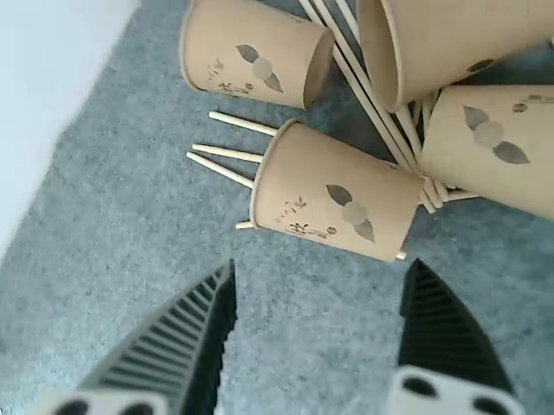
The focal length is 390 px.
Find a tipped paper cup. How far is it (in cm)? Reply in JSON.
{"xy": [341, 202], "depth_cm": 21.4}
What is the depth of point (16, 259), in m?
0.425
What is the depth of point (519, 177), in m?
0.182
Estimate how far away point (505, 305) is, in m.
0.235
